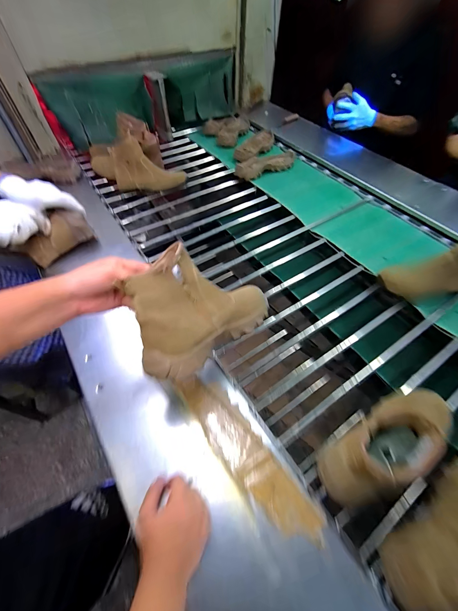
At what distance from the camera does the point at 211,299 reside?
39.6 centimetres

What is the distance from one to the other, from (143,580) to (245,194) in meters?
0.976

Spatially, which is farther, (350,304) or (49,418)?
(49,418)

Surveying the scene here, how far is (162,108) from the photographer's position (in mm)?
1086

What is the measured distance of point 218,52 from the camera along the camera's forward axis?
103.7cm

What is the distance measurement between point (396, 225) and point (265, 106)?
94.7 cm

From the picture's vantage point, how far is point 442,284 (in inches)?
25.22

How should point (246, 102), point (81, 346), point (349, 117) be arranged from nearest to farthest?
point (81, 346)
point (349, 117)
point (246, 102)

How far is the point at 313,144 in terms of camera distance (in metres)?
1.184

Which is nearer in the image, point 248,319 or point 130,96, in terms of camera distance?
point 248,319

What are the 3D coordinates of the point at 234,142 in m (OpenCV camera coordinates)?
(0.022, -0.708, 1.108)

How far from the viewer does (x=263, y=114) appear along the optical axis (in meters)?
1.267

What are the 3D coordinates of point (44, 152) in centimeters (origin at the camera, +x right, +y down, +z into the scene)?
(-68.7, -56.9, 95.1)

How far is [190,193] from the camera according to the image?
2.939 feet

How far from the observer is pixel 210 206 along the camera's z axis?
0.901 metres

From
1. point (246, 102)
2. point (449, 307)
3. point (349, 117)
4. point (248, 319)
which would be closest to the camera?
point (248, 319)

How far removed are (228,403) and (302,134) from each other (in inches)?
49.40

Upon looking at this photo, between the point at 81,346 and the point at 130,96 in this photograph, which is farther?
the point at 130,96

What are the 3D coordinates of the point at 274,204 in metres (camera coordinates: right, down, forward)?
(0.156, -0.346, 0.875)

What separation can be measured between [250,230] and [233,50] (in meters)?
0.825

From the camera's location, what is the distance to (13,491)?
0.960 m

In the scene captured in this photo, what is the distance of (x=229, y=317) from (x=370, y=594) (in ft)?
1.439

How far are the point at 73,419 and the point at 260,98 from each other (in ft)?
5.622
